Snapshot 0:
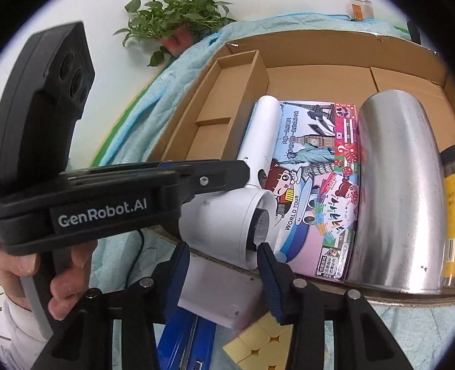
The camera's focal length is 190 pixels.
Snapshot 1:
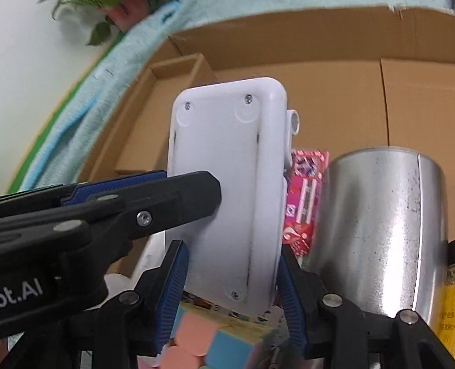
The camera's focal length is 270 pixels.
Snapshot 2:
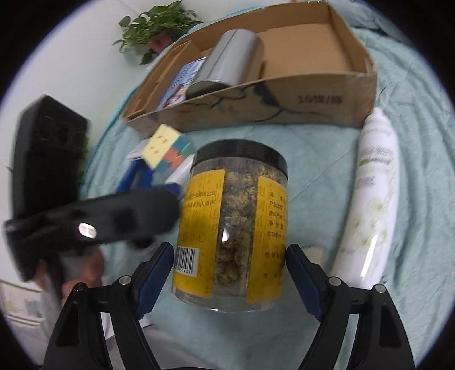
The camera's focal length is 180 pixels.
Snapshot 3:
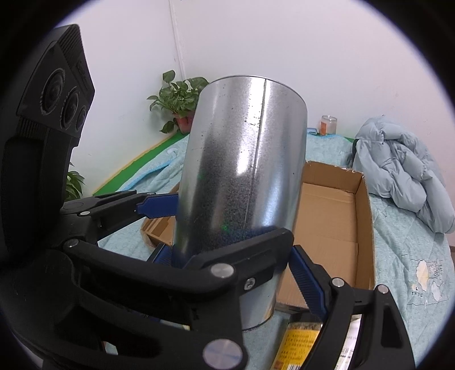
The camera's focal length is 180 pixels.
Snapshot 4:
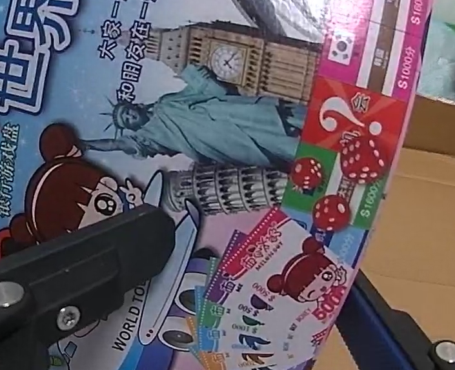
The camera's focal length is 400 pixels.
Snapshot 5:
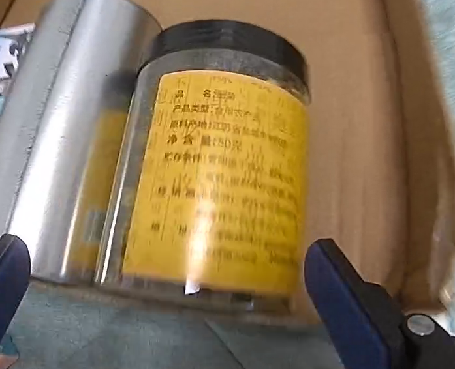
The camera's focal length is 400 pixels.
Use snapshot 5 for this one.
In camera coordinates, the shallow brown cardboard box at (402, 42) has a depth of twenty centimetres.
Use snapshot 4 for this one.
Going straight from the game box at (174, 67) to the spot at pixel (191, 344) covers eight centimetres.
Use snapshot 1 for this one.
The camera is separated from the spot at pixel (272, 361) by twelve centimetres.
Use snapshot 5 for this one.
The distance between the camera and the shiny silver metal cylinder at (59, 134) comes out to seventeen centimetres.
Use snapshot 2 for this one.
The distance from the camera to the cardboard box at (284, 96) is fifteen centimetres.
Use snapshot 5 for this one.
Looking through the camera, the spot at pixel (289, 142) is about fifteen centimetres away.
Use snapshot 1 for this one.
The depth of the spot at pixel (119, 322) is seven centimetres.
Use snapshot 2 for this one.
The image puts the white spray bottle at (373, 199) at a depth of nine centimetres.
